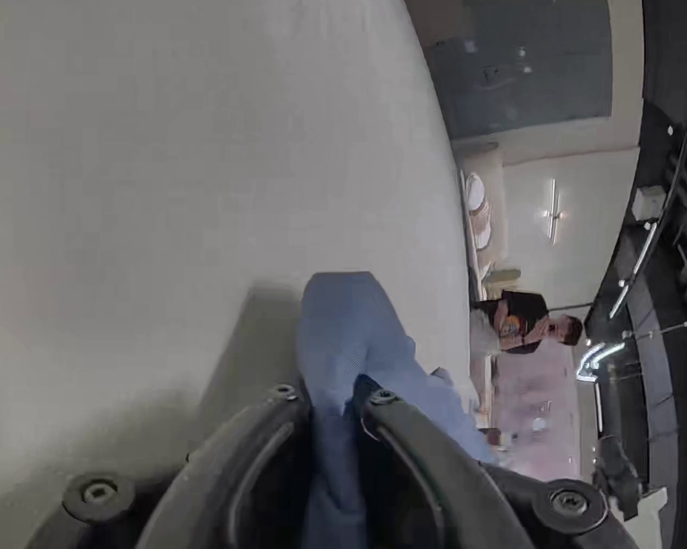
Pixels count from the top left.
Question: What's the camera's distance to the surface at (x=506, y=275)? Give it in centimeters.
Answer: 445.2 cm

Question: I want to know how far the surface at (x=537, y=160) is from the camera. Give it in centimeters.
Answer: 282.8 cm

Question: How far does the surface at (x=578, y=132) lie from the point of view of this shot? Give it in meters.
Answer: 2.406 m

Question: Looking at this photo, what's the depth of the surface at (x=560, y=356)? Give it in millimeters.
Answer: 5711 mm

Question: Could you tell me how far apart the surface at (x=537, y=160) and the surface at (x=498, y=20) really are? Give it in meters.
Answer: 1.607 m

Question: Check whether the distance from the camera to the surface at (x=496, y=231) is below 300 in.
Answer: yes

